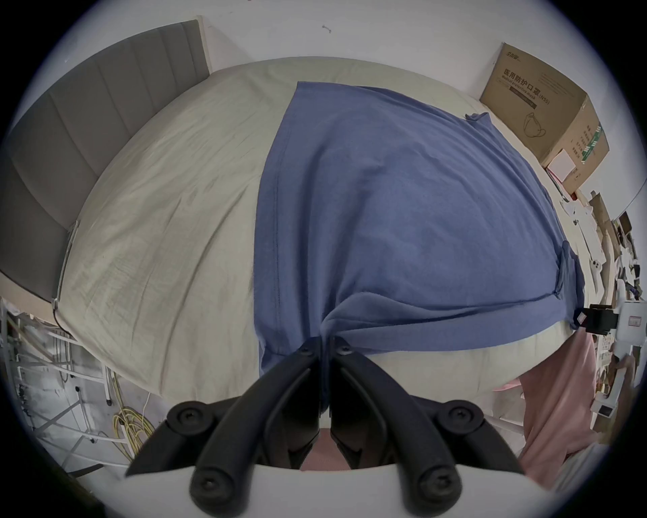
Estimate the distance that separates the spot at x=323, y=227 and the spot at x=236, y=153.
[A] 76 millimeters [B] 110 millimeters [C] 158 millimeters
[C] 158 millimeters
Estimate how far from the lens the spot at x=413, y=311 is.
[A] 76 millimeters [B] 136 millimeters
[B] 136 millimeters
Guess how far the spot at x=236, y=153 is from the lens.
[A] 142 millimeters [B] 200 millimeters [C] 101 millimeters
[B] 200 millimeters
